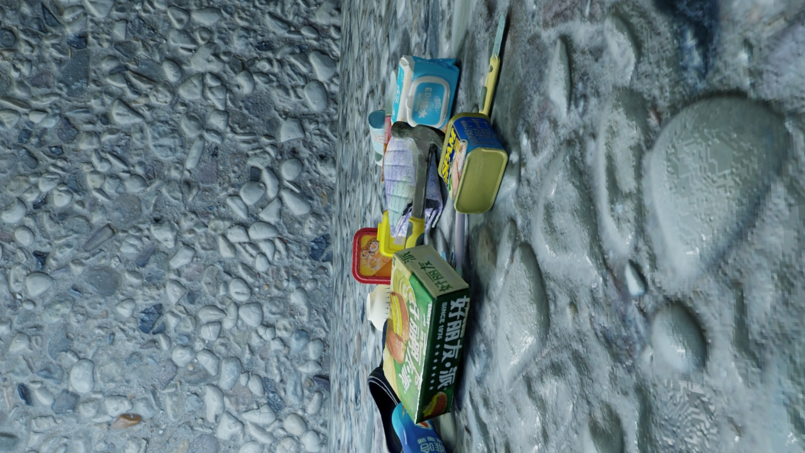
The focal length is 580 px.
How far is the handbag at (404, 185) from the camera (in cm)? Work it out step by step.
Endpoints: (391, 137), (406, 236)
True size ≈ 17.5 cm
Size in the image = √((406 - 391)² + (236 - 137)²) = 100 px
Depth = focal length × true size / size in the image = 580 × 17.5 / 100 = 101.5 cm
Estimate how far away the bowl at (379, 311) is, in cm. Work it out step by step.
Endpoints: (381, 284), (378, 331)
True size ≈ 10.4 cm
Size in the image = √((381 - 378)² + (331 - 284)²) = 47 px
Depth = focal length × true size / size in the image = 580 × 10.4 / 47 = 128.3 cm
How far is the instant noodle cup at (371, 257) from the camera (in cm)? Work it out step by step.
Endpoints: (371, 227), (371, 284)
True size ≈ 12.0 cm
Size in the image = 284 - 227 = 57 px
Depth = focal length × true size / size in the image = 580 × 12.0 / 57 = 122.1 cm
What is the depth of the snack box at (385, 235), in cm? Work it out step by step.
Endpoints: (386, 211), (386, 256)
True size ≈ 8.7 cm
Size in the image = 256 - 211 = 45 px
Depth = focal length × true size / size in the image = 580 × 8.7 / 45 = 112.1 cm
